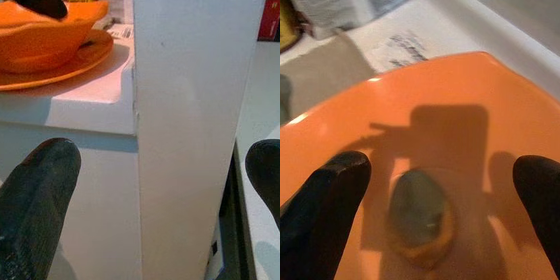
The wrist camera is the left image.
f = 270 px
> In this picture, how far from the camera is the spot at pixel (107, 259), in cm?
40.8cm
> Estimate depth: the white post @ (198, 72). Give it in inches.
8.1in
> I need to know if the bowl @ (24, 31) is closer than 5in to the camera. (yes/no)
No
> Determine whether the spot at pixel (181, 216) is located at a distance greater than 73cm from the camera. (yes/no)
No
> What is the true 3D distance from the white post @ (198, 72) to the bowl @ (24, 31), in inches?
5.8in
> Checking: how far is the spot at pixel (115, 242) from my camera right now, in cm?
37.8cm
